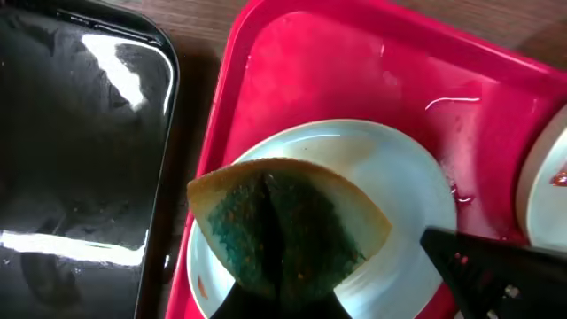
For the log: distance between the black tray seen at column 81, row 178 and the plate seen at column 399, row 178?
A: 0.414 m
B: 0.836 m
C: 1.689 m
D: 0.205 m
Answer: D: 0.205 m
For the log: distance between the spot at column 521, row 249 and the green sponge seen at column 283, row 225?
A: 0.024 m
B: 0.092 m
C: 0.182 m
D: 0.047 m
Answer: C: 0.182 m
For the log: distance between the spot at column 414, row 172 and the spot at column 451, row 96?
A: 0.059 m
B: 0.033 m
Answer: A: 0.059 m
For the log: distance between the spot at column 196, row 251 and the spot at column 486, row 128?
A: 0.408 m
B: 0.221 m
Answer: B: 0.221 m
